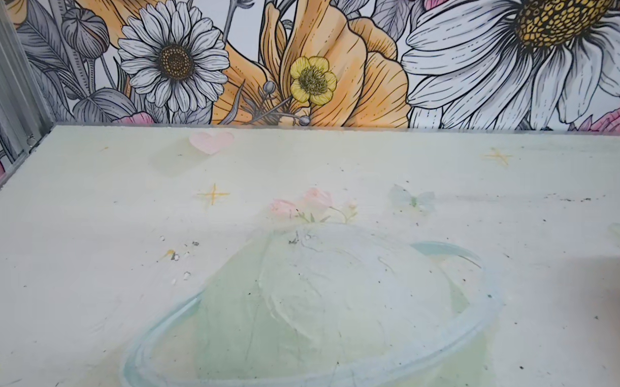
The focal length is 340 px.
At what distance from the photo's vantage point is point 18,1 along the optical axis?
361mm

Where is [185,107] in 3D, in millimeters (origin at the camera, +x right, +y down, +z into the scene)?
(-161, -101, 435)

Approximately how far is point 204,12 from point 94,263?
27.5 cm

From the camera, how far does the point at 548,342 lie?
0.233 meters

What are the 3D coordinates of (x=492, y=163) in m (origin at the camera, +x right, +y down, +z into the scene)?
(0.203, -0.029, 0.403)

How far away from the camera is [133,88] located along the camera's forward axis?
41.8 centimetres

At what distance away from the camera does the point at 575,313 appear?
254mm

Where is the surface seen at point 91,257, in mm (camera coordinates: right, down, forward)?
(-172, 48, 252)

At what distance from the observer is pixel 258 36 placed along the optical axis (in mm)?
401

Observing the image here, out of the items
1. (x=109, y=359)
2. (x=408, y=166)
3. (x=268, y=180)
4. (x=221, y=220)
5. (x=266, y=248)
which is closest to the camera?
(x=109, y=359)

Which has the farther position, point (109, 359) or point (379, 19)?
point (379, 19)

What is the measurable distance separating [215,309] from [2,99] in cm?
35.8

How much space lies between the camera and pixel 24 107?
0.391m

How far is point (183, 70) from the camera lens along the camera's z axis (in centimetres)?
41.3

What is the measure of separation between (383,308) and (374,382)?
52mm

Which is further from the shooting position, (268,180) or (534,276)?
(268,180)

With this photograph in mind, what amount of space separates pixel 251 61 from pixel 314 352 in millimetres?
323

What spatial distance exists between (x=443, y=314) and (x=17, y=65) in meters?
0.499

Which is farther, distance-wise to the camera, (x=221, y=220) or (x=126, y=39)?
(x=126, y=39)

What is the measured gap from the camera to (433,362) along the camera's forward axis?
0.213 metres

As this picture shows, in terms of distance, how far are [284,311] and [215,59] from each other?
30.2 centimetres

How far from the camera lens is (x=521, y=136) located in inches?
17.80

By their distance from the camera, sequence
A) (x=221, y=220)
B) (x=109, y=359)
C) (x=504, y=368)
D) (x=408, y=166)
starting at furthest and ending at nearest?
1. (x=408, y=166)
2. (x=221, y=220)
3. (x=504, y=368)
4. (x=109, y=359)
